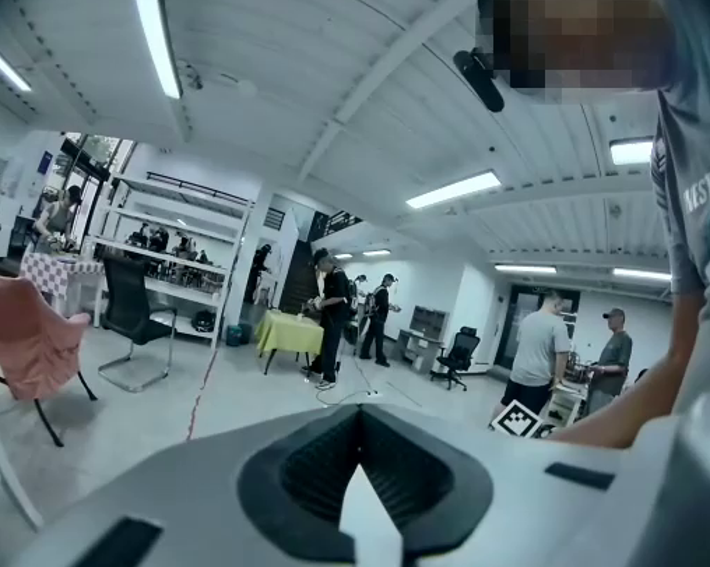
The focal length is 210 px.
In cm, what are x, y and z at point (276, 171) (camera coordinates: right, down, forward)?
(-111.5, -161.8, 276.3)

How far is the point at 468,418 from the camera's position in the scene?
75.25 inches

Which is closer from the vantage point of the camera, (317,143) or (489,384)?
(317,143)

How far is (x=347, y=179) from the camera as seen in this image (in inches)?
111.92

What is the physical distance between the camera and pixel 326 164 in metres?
2.57

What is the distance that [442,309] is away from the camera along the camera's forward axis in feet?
12.04

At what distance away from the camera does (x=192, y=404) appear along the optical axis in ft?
3.67

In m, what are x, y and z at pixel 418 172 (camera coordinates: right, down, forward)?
(0.728, -1.304, 2.280)

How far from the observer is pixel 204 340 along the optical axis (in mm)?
2276

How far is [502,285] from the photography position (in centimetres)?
415.5

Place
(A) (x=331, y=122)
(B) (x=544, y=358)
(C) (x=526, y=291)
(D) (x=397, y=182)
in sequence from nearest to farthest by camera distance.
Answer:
(B) (x=544, y=358), (A) (x=331, y=122), (D) (x=397, y=182), (C) (x=526, y=291)

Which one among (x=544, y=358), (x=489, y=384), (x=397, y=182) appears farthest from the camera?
(x=489, y=384)

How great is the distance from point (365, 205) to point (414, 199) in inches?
53.42

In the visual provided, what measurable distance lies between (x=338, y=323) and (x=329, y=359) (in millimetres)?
409

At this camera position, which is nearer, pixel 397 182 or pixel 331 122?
pixel 331 122

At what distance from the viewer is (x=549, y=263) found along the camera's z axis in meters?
2.74

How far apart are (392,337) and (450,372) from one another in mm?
1625

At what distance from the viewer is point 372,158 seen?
226.2 cm

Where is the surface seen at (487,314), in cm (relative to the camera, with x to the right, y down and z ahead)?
(276.6, 61.8, 394.6)

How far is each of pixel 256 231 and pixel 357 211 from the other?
1.58 m

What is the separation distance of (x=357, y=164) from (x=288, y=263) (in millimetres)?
2918

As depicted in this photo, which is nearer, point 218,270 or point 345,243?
point 218,270

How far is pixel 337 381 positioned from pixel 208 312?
70.93 inches
